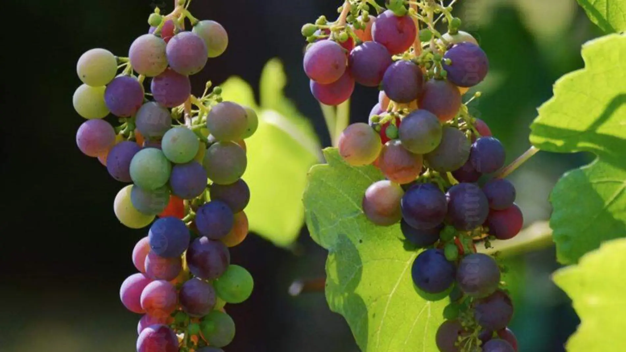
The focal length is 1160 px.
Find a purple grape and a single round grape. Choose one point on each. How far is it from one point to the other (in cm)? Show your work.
Purple grape: at (424, 206), depth: about 33.8 cm
Single round grape: at (466, 207), depth: about 34.1 cm
Gap in the image plane: about 1.3 cm
Depth gap = 34.1 - 33.8 = 0.3 cm
Total distance = sqrt(gap in the image plane^2 + depth gap^2) = sqrt(1.3^2 + 0.3^2) = 1.3 cm
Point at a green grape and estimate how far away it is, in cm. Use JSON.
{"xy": [129, 210], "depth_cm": 36.3}
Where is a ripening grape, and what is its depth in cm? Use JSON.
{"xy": [449, 151], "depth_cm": 34.5}
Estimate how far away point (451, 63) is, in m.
0.342
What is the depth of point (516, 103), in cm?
54.2
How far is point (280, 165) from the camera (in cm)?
49.8
